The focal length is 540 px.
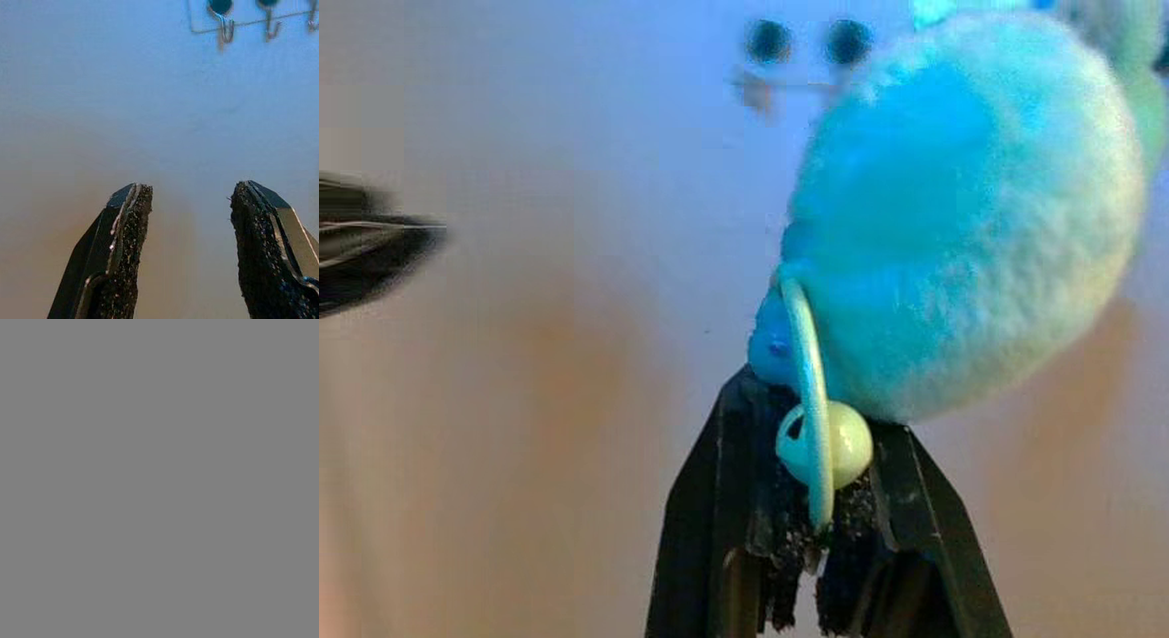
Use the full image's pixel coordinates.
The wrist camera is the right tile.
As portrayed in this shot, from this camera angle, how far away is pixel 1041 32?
7.3 cm

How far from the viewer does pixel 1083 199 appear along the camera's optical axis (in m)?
0.07

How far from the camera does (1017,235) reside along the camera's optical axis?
0.07 m

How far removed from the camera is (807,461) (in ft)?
0.23

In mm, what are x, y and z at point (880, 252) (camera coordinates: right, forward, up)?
(19, 76, 9)

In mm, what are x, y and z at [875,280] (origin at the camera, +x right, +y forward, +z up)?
(18, 75, 5)

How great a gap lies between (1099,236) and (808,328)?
0.04 m

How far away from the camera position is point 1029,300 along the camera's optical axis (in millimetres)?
71

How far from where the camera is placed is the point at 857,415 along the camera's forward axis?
75 mm

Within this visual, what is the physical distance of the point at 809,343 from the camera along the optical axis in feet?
0.23

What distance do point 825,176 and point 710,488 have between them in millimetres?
48

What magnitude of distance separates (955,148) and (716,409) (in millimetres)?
50

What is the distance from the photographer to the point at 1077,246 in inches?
2.72

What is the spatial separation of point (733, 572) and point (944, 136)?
0.06 metres

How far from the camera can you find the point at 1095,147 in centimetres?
6.9

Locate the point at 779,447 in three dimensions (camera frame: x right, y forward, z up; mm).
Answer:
(5, 73, -18)

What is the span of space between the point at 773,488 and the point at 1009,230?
0.04 metres
